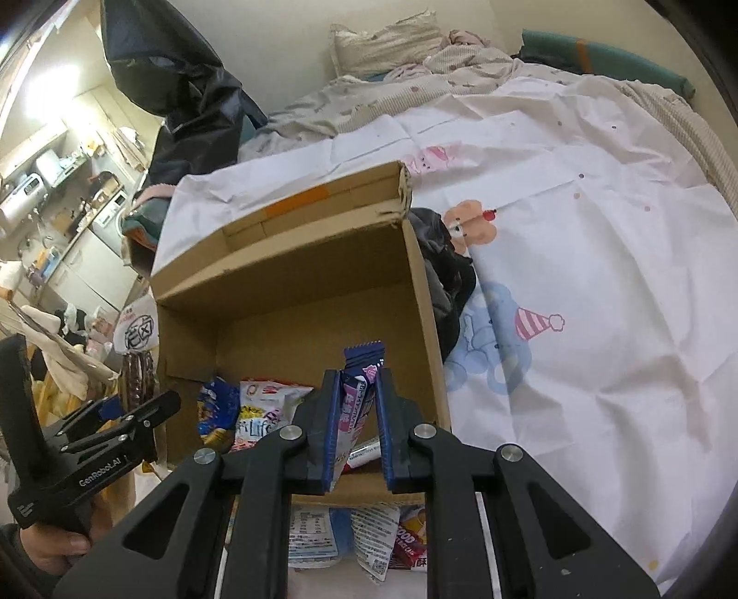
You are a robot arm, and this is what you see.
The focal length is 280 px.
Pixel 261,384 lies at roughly 27 centimetres from the camera.
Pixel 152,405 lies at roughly 15 centimetres from the camera.
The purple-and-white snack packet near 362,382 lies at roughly 11 centimetres from the camera.
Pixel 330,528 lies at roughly 15 centimetres from the camera.
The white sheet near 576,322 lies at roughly 21 centimetres from the camera.
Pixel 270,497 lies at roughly 5 centimetres from the camera.
